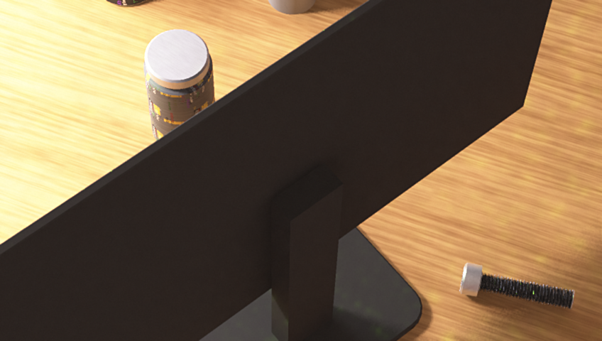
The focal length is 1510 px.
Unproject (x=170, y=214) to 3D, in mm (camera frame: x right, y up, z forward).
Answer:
(-96, -33, 1114)

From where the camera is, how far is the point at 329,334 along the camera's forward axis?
4.756ft

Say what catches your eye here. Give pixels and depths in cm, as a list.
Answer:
- bolt (513, 288): 146.4 cm

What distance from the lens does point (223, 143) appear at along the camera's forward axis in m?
1.087

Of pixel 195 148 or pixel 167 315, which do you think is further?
pixel 167 315

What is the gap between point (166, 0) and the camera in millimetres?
1651

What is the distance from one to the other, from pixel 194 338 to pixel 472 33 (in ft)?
1.185

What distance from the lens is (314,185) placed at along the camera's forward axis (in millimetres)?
1221

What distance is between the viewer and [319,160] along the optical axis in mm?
1226

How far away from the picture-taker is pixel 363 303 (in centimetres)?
146.6

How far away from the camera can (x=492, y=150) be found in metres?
1.564

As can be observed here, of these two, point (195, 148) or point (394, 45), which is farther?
point (394, 45)

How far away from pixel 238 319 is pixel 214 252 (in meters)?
0.249

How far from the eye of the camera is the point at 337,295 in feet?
4.823

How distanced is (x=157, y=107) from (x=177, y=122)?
26mm

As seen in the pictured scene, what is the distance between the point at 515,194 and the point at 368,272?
179mm

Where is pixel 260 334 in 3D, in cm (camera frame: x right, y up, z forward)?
(-3.9, -15.7, 144.9)

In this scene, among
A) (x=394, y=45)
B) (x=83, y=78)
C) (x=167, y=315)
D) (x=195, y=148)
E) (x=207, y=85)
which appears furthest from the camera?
(x=83, y=78)
